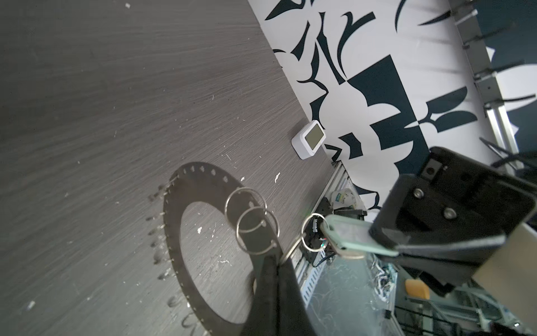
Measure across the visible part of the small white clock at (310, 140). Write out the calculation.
Physical size ≈ 8.2 cm
Opposite edges: (300, 130), (318, 148)
Apparent size = sqrt((318 - 300)^2 + (148 - 130)^2) = 25 px
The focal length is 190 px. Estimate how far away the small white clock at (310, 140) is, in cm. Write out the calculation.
Depth = focal length * physical size / apparent size = 190 * 8.2 / 25 = 62.3 cm
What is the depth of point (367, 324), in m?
0.619
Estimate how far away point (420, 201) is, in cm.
14.2
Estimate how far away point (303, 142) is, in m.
0.574
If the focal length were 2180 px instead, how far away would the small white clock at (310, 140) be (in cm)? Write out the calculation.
Depth = focal length * physical size / apparent size = 2180 * 8.2 / 25 = 715.0 cm
